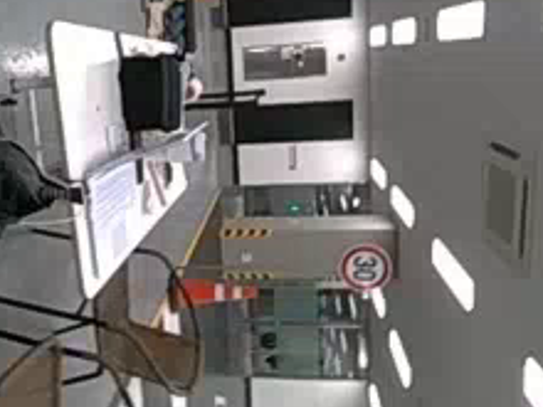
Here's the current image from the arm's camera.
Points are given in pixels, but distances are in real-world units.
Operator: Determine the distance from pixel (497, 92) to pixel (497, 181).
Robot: ~0.65 m
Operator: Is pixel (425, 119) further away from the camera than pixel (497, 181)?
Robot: Yes
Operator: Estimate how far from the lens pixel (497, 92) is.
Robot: ~4.17 m
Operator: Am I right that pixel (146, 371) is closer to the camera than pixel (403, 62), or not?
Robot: Yes
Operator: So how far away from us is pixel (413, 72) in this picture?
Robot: ~6.39 m
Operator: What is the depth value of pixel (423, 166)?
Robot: ~6.22 m
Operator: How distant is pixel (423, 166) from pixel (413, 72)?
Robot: ~1.10 m
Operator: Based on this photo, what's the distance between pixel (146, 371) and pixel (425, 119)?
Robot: ~4.74 m
